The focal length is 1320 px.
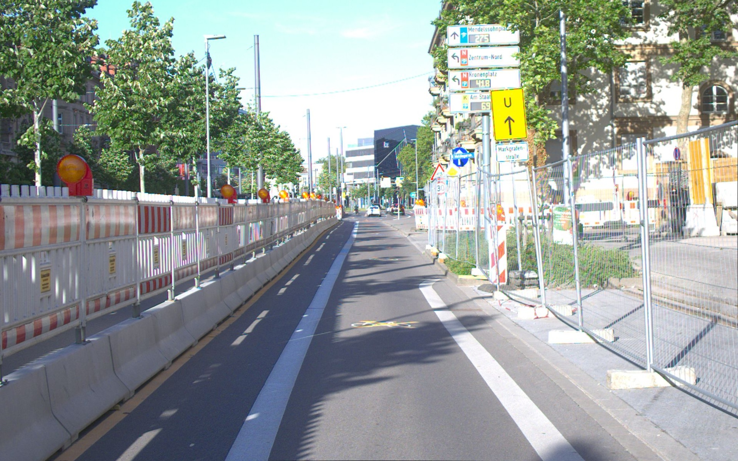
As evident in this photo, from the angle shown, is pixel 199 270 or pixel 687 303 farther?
pixel 687 303

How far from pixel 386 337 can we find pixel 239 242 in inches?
185

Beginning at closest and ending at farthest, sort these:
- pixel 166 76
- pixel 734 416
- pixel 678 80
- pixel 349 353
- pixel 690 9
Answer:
pixel 734 416 < pixel 349 353 < pixel 166 76 < pixel 690 9 < pixel 678 80

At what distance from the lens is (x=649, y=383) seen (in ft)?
35.0

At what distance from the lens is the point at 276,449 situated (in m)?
8.45

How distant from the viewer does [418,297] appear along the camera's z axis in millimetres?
22913

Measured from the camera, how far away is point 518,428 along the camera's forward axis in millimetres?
9295

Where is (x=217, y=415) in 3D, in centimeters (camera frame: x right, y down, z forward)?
(-111, 140, 977)

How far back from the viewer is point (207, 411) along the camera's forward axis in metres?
10.0

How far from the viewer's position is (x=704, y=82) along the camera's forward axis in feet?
167

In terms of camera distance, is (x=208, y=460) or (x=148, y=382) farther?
(x=148, y=382)

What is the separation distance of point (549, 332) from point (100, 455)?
30.2 feet

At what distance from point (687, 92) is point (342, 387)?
4971cm

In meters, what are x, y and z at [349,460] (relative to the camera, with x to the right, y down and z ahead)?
(-0.11, 1.44, 8.10)

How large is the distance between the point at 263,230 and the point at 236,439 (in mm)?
15554

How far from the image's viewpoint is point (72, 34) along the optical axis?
2029 cm

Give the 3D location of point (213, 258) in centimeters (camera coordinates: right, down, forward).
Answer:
(-193, 41, 1666)

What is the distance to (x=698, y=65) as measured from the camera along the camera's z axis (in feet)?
170

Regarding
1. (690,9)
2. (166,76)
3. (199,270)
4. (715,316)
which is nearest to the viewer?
(199,270)

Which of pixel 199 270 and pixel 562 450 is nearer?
pixel 562 450

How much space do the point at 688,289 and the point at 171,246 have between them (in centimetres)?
980

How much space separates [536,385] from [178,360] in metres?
3.35

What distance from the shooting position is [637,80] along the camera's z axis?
58.7 metres
